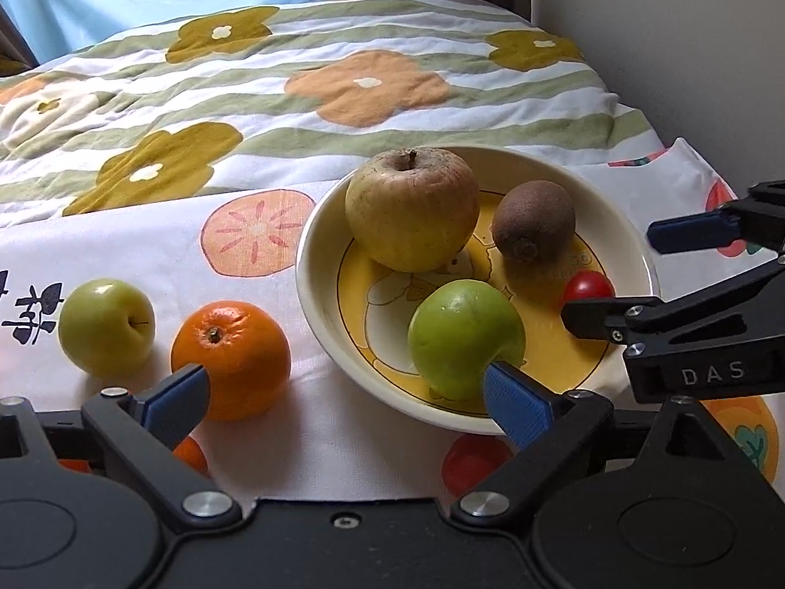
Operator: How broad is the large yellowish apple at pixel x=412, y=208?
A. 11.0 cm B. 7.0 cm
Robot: B
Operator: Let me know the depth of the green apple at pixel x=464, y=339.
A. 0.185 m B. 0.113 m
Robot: A
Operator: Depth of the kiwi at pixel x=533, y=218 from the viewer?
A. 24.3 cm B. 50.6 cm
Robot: A
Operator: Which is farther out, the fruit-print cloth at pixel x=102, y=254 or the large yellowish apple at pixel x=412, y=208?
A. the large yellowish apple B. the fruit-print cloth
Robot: B
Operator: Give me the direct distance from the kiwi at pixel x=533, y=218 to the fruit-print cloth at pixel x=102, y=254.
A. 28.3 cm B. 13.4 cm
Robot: A
